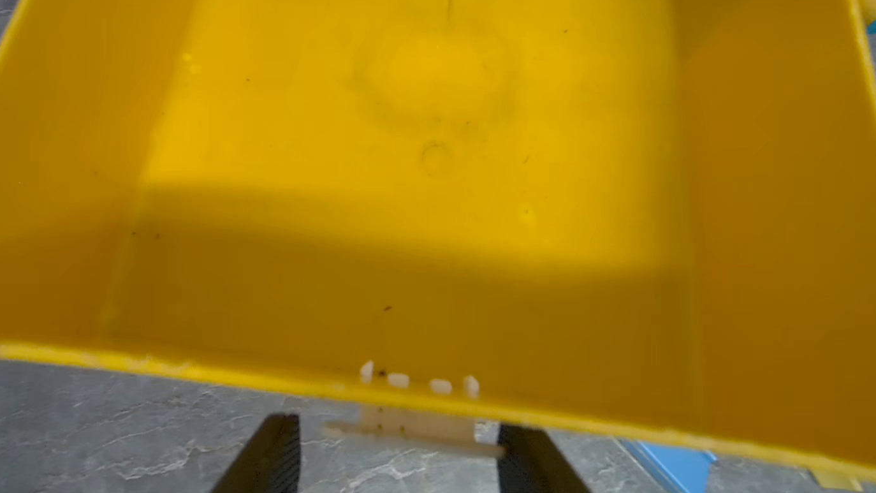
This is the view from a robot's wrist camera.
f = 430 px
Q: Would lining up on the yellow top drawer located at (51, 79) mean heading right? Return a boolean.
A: false
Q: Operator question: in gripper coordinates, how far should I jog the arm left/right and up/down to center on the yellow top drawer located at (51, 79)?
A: left: 75 millimetres, then up: 66 millimetres
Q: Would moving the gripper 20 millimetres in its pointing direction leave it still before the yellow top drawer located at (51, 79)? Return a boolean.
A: true
